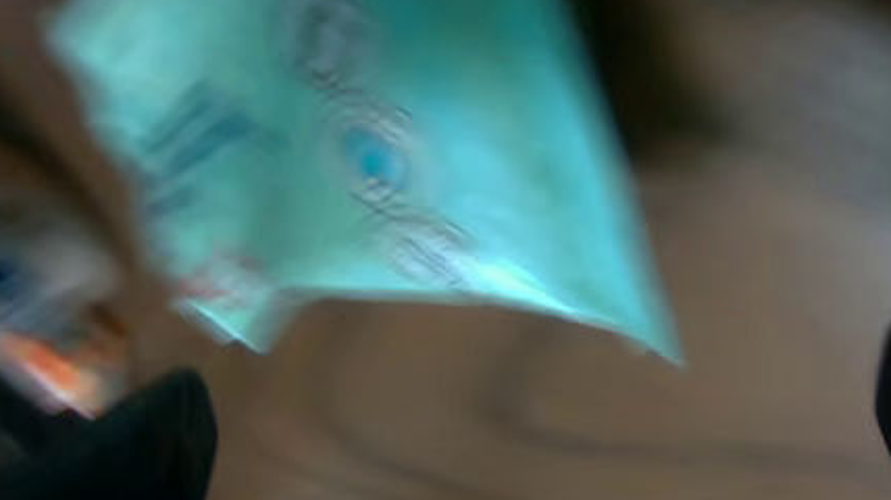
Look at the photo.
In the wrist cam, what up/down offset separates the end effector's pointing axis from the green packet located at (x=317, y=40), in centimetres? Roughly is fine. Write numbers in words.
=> Five centimetres up.
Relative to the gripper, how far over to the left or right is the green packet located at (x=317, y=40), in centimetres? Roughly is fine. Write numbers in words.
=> Three centimetres left.
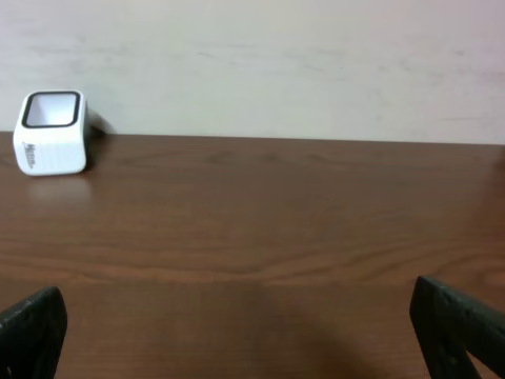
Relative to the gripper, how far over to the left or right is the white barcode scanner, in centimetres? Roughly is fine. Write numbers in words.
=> Twenty-four centimetres left.
